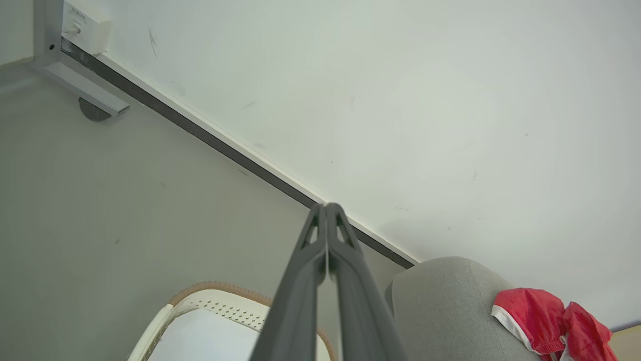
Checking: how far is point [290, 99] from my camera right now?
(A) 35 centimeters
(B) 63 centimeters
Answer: (B)
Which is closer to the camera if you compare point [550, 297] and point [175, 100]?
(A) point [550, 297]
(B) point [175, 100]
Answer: (A)
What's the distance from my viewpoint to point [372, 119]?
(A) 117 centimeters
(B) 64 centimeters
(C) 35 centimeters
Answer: (B)
